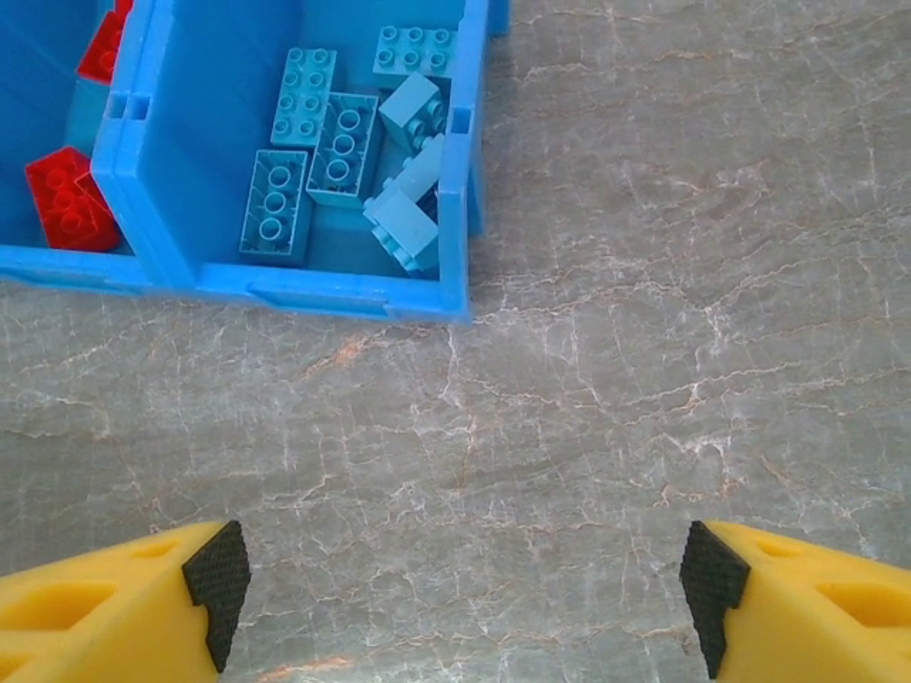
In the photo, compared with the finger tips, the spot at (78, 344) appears higher.
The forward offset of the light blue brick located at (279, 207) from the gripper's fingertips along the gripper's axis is 26 centimeters.
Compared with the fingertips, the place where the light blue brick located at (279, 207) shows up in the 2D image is higher.
